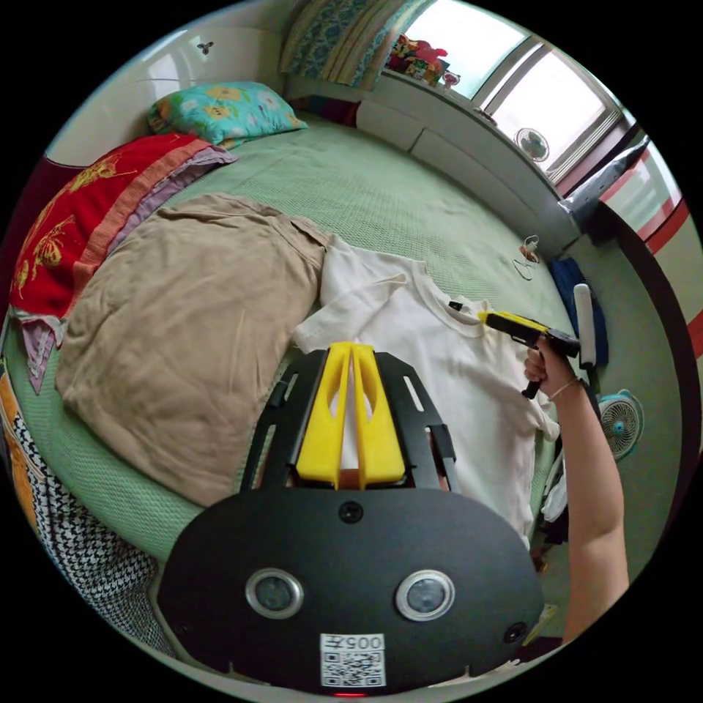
**Tell me how far into the scene the green bed cover at <381, 197> sits, measured from the camera. Tell me briefly.**
Somewhere near 17.8 in.

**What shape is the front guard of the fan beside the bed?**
The fan's front guard is round.

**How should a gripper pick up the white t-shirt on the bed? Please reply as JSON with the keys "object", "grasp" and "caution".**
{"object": "white t-shirt", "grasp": "pinch a fold of fabric at the shoulder or hem and lift slowly", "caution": "avoid catching the neighbouring tan garment or the bed cover underneath"}

**At what distance from the camera does point <422, 215> appear? Tell me briefly.**
Approximately 19.2 in.

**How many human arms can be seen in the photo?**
There is one human arm in view.

